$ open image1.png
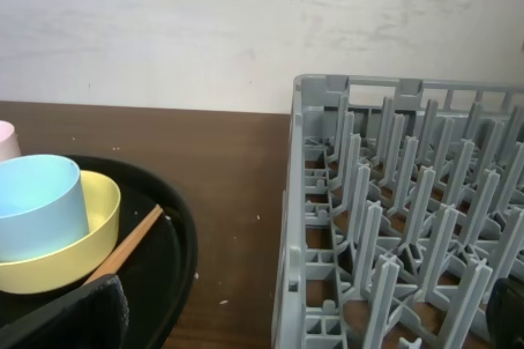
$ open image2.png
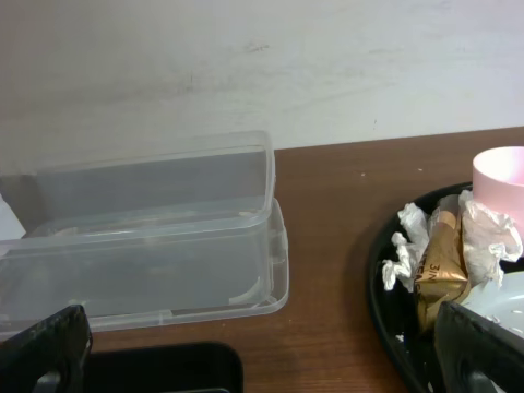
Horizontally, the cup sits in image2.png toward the right.
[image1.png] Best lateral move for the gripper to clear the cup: right.
